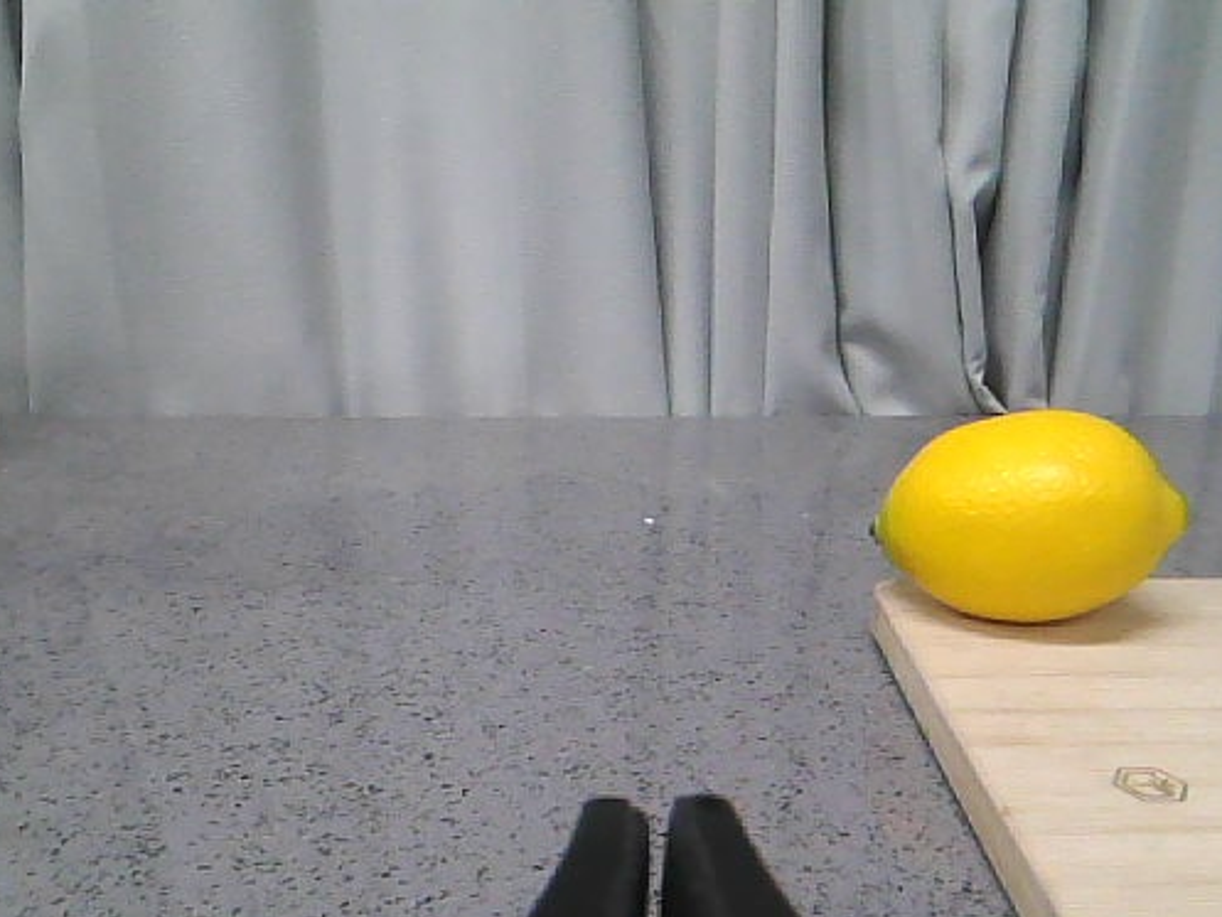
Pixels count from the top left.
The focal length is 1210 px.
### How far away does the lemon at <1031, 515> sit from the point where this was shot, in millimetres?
Somewhere near 358 millimetres.

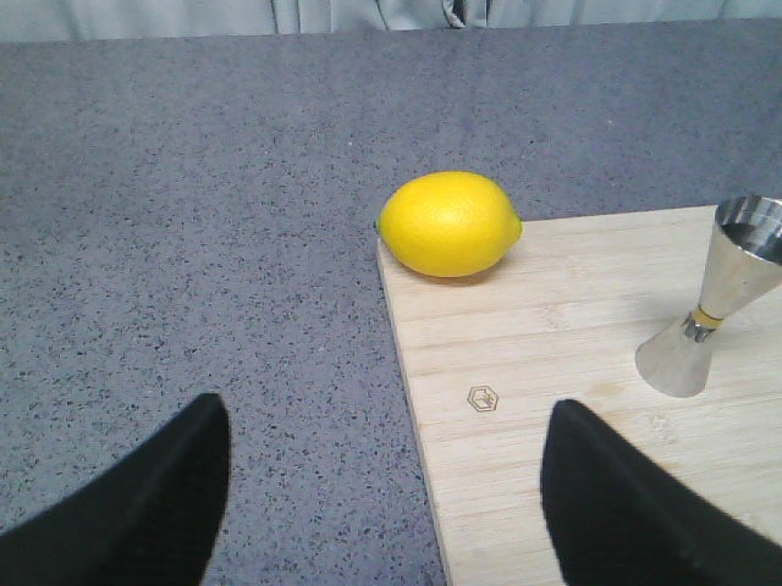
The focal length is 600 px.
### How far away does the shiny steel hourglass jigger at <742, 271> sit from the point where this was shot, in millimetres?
Somewhere near 277 millimetres.

